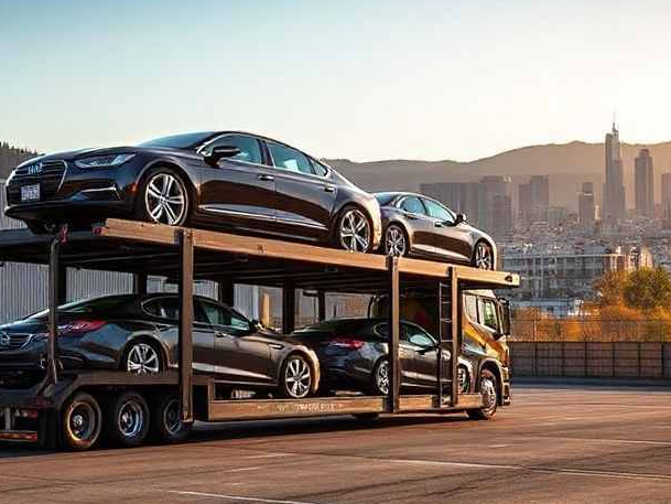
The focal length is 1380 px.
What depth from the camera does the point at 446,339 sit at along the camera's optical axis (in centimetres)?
2229

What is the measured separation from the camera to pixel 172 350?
17.1 m

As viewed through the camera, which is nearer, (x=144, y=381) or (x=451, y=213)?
(x=144, y=381)

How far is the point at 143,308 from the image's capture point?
1707cm

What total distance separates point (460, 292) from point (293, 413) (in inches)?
212

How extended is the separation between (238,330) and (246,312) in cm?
3150

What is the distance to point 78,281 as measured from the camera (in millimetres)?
44718

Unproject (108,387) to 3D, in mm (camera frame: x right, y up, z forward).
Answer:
(-2712, -1619, 16452)

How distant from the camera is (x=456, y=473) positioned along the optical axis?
13872 millimetres

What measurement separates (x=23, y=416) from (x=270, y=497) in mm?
5248

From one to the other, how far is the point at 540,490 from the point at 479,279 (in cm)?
1067

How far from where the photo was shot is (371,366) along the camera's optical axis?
2077cm

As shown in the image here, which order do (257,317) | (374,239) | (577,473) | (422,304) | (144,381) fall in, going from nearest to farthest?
(577,473)
(144,381)
(374,239)
(422,304)
(257,317)

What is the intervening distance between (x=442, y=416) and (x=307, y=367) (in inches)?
248

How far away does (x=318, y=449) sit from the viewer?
16965 millimetres

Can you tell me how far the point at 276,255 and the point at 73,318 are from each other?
2.80 m

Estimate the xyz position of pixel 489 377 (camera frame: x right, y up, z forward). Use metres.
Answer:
(2.70, -2.20, 24.16)

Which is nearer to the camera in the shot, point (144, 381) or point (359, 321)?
point (144, 381)

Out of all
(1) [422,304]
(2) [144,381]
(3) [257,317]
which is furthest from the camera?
(3) [257,317]

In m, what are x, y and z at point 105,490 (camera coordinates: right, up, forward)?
(-2.07, -2.13, 12.35)

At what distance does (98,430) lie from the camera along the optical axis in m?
16.4

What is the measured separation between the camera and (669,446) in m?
17.5

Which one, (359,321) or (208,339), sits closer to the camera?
(208,339)
